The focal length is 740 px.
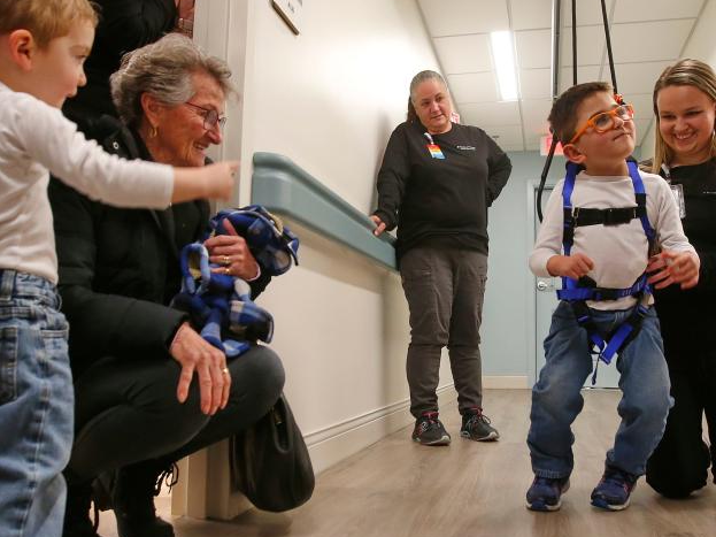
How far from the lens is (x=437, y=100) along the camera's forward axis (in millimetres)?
3251

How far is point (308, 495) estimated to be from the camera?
1.46 meters

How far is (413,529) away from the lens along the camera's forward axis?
152 centimetres

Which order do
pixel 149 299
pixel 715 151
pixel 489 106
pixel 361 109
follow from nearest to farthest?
pixel 149 299 < pixel 715 151 < pixel 361 109 < pixel 489 106

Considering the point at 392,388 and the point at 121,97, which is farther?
the point at 392,388

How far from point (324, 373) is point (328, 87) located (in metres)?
0.94

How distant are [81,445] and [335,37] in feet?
5.91

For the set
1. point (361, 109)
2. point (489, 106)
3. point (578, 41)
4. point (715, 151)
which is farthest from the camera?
point (489, 106)

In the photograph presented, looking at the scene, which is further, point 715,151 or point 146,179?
point 715,151

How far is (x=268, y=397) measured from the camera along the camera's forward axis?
1.37 meters

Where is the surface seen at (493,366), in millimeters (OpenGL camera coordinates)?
(1233, -897, -6951)

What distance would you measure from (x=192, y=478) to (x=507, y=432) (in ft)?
6.56

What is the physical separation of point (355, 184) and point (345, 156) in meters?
0.20

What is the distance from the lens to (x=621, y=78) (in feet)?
18.5

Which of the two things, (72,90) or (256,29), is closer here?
(72,90)

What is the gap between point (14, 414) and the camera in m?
0.78

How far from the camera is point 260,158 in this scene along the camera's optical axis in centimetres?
171

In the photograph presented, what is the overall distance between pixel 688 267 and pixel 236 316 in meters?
1.02

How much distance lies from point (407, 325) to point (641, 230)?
7.00ft

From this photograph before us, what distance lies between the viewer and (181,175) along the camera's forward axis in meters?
0.80

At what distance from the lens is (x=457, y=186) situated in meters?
3.23

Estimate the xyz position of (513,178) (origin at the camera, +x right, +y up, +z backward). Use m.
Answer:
(1.47, 0.86, -7.28)

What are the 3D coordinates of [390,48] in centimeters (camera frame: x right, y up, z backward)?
(15, 105, -359)
